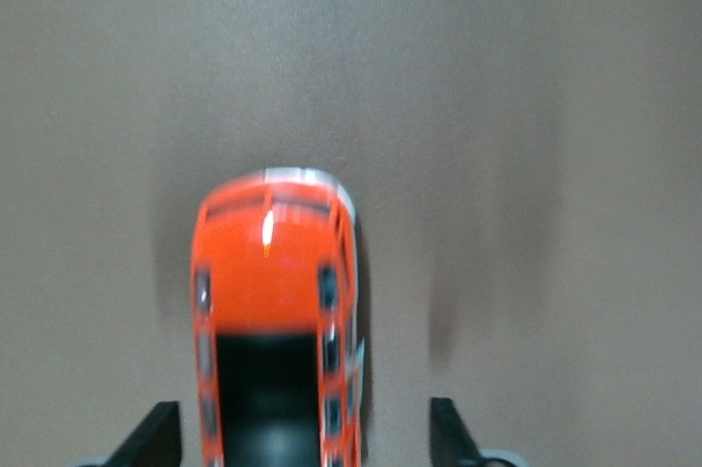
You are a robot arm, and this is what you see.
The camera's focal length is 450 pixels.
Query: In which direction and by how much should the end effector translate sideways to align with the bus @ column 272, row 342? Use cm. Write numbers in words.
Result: left one centimetre
